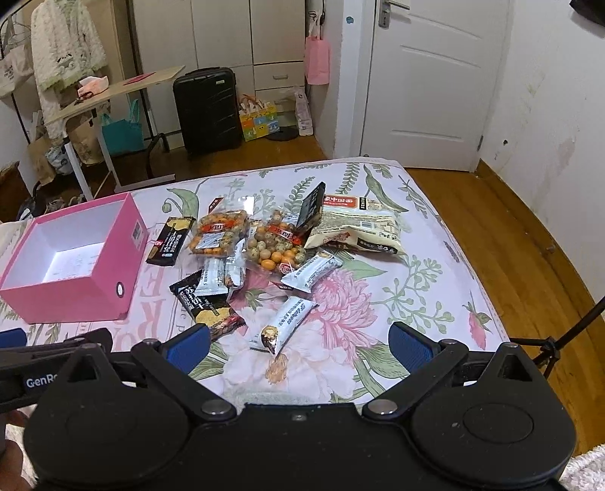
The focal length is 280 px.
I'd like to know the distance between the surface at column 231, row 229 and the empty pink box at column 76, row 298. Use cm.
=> About 28.3 cm
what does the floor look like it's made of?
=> wood or wood-look boards
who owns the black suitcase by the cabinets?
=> can't tell from the photo
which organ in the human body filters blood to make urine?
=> the kidneys
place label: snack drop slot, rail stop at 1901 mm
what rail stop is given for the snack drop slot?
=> 1901 mm
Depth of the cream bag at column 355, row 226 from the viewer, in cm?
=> About 42.7 cm
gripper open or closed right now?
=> open
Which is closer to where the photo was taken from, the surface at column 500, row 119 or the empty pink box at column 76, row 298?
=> The empty pink box at column 76, row 298
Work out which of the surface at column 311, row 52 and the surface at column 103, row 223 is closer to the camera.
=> The surface at column 103, row 223
